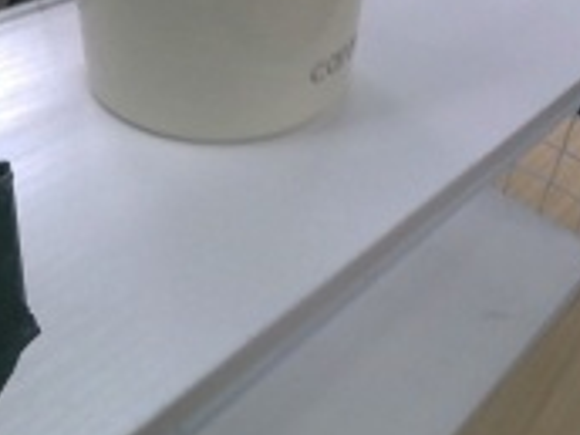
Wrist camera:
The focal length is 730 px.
What depth would a depth sensor at the camera report for pixel [396, 99]?
Answer:
21.2 centimeters
Which is the closer of the two, pixel [497, 1] or pixel [490, 281]?
Answer:
Pixel [497, 1]
Range to pixel [379, 335]?
Answer:
38.9 centimeters
